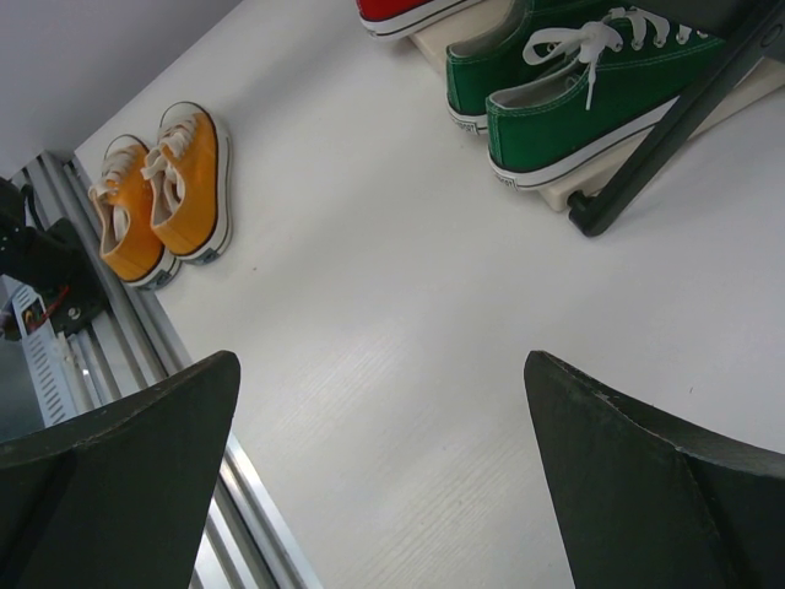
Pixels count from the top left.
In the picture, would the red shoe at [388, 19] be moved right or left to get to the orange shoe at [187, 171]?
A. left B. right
A
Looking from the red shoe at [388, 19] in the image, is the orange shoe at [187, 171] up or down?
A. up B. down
B
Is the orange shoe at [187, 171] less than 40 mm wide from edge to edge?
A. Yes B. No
B
